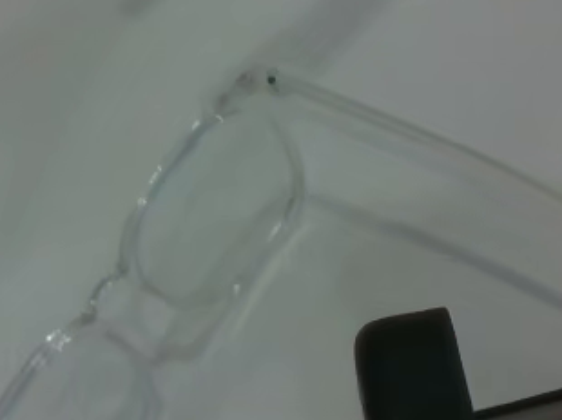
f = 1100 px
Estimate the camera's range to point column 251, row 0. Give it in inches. around 14.7 inches
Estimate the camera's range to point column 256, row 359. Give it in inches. around 12.0 inches
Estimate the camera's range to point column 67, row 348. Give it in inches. around 13.3 inches
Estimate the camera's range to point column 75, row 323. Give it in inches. around 13.4 inches
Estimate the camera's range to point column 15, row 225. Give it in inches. around 14.7 inches
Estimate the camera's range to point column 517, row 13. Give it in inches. around 12.7 inches
